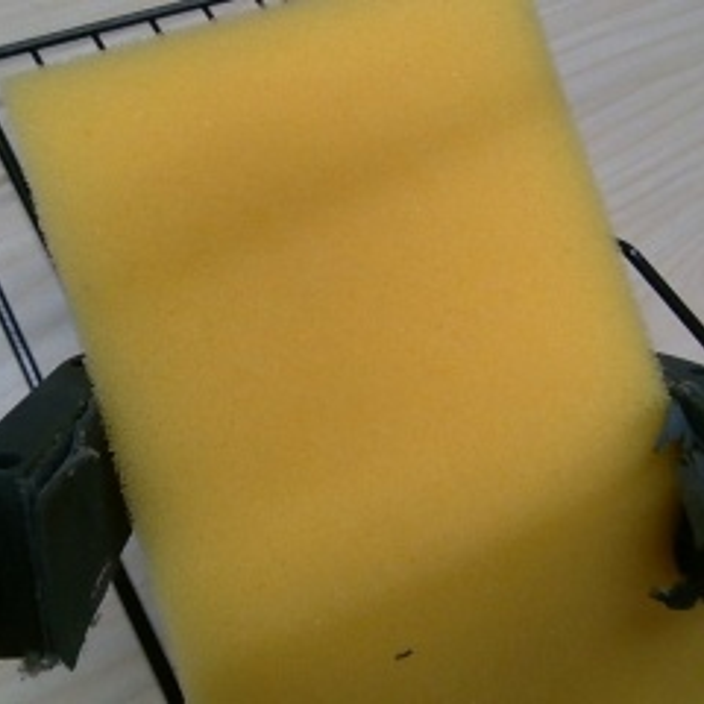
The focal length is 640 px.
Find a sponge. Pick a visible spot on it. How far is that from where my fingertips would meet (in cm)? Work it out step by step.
Where the fingertips would meet: pixel (377, 394), depth ≈ 11.4 cm
Sponge: pixel (371, 362), depth ≈ 7.7 cm
Ahead = object depth - fingertip depth = 7.7 - 11.4 = -3.7 cm
Right of the fingertips ≈ -0.4 cm
Down from the fingertips ≈ -0.6 cm
Distance = sqrt(ahead^2 + right^2 + down^2) = sqrt((-3.7)^2 + (-0.4)^2 + (-0.6)^2) = 3.8 cm
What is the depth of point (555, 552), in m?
0.08
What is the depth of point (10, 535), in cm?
6.5
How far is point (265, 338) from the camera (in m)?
0.08
